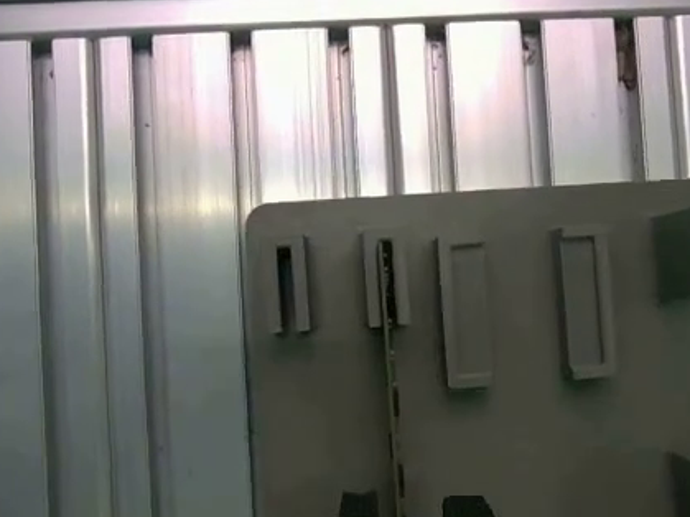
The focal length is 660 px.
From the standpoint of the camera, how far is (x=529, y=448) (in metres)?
0.249

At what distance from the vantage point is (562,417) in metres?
0.250

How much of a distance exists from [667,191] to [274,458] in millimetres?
187

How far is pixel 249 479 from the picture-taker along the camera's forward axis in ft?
0.840

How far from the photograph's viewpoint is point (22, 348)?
25.9cm

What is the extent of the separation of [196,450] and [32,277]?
0.094 metres

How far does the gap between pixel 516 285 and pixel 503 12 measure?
0.113 m

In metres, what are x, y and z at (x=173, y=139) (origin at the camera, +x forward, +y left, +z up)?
(0.265, 0.068, 0.048)

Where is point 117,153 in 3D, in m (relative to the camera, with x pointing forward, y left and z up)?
(0.264, 0.091, 0.042)

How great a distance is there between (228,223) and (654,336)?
6.87 inches

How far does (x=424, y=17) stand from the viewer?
0.266 metres

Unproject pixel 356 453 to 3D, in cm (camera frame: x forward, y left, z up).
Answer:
(24.9, -0.5, -7.5)

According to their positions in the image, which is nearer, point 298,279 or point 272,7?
point 298,279

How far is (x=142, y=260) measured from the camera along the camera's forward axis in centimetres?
26.3

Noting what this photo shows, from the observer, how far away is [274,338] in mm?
252

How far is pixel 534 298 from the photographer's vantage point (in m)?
0.251

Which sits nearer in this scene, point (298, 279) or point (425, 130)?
point (298, 279)

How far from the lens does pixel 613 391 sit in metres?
0.250

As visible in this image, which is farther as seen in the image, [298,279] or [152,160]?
[152,160]

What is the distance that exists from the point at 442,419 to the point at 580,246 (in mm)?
85

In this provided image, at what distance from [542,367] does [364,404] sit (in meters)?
0.070
